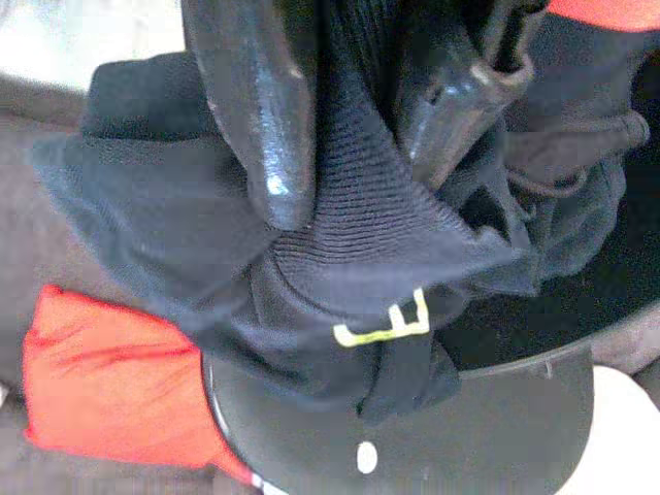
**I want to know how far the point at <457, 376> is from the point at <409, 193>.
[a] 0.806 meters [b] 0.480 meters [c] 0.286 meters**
c

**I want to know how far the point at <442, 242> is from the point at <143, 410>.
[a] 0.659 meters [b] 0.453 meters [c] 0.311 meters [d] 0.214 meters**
a

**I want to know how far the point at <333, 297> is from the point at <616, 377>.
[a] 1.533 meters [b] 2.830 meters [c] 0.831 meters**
c

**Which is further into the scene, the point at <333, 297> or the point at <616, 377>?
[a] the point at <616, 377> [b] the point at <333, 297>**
a

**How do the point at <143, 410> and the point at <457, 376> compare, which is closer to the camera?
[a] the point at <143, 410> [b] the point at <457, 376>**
b

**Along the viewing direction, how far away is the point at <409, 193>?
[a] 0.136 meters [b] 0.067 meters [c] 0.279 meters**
b

